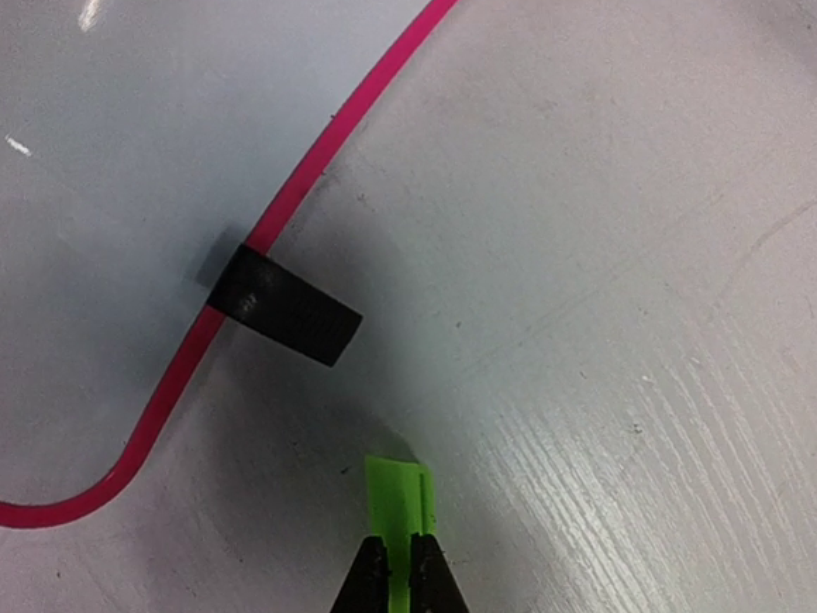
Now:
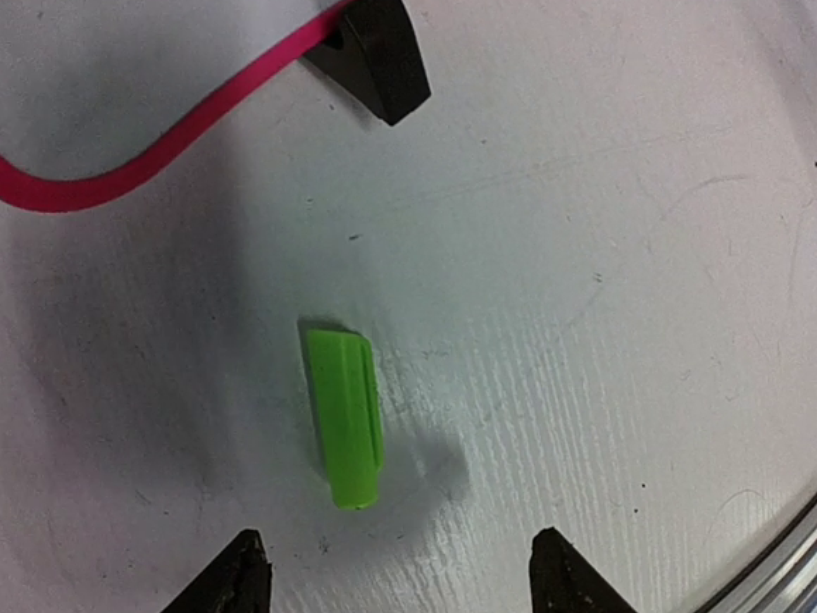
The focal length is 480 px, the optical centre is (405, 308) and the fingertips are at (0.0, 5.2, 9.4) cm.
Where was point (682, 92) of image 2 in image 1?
[698, 138]
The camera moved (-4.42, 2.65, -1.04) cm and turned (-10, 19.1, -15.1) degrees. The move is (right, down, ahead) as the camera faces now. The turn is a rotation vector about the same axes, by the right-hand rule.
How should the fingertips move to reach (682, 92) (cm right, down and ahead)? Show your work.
Same point in image 1: (698, 138)
Lens distortion: too large to triangulate
Depth by eye ≈ 14.4 cm
Right of the camera ≈ 10.2 cm
Down from the camera ≈ -7.9 cm
Offset = (right, down, depth) - fingertips = (10.2, -7.9, 14.4) - (0.0, 5.2, 9.4) = (10.2, -13.1, 5.0) cm
Between the fingers? no
